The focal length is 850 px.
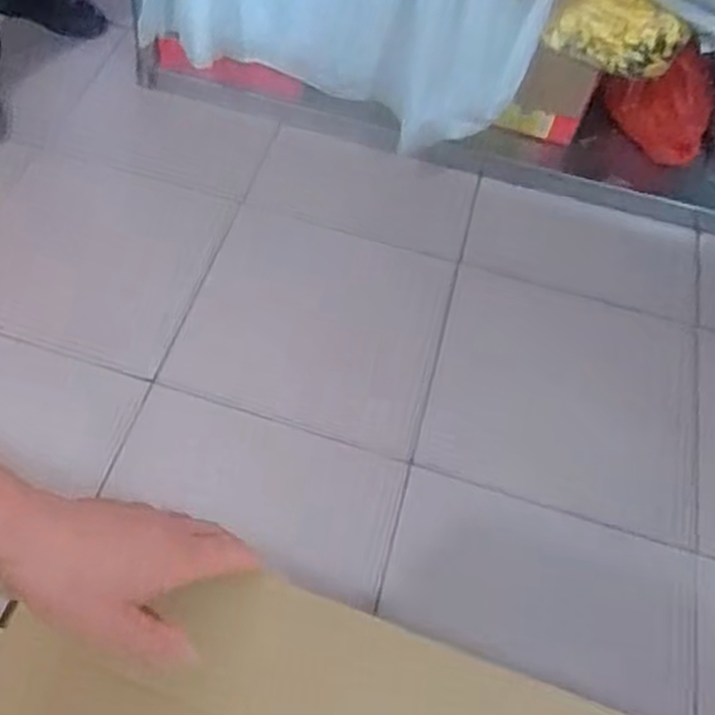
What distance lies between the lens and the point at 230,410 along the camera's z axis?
135.5 centimetres

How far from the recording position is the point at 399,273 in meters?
1.55

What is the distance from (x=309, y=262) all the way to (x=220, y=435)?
15.40 inches

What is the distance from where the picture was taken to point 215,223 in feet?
5.17

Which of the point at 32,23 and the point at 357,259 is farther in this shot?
the point at 32,23

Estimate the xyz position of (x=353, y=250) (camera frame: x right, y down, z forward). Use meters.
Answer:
(-0.013, -0.205, 1.575)

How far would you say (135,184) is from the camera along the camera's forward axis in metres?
1.60

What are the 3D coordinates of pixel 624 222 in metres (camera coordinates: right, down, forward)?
(0.507, -0.270, 1.689)

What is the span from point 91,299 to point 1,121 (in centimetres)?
42.8

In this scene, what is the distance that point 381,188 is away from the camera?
1.64m

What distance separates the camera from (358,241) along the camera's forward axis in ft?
5.21

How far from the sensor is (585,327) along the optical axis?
1.55m

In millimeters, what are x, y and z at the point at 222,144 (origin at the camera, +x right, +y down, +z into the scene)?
(-285, -449, 1715)

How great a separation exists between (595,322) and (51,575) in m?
1.33

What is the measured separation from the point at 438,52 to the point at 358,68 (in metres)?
0.17

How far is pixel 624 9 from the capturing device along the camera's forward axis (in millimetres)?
1471

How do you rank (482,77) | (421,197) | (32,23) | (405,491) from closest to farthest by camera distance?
(405,491), (482,77), (421,197), (32,23)

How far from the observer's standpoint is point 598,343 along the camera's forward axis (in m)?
1.53

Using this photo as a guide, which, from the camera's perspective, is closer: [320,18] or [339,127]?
[320,18]

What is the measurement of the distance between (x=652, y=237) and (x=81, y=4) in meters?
1.32

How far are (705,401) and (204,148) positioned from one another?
3.602 ft

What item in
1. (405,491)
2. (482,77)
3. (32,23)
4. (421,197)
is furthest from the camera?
(32,23)
